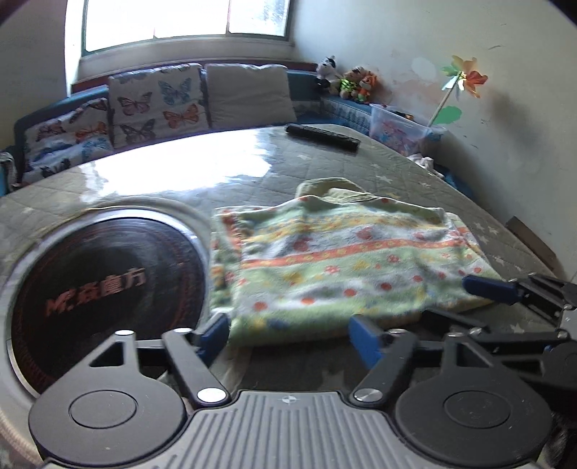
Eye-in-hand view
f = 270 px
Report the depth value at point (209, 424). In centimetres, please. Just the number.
4.9
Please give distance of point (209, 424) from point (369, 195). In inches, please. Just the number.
12.4
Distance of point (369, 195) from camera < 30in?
yes
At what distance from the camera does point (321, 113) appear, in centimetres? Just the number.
190.6
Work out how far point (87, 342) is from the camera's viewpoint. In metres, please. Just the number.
0.161
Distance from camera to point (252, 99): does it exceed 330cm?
no
